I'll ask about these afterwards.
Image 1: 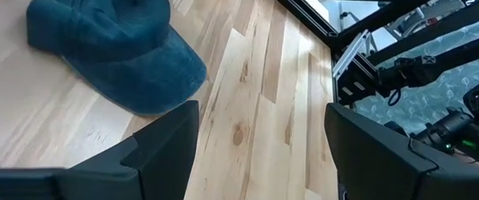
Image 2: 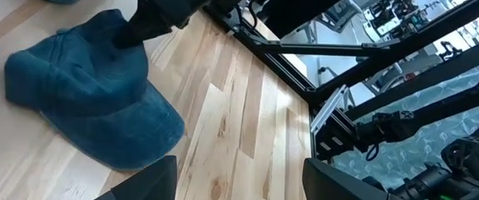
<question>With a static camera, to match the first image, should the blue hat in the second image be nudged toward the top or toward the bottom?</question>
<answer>Toward the top</answer>
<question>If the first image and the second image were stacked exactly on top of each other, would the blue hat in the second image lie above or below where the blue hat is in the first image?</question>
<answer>Below</answer>
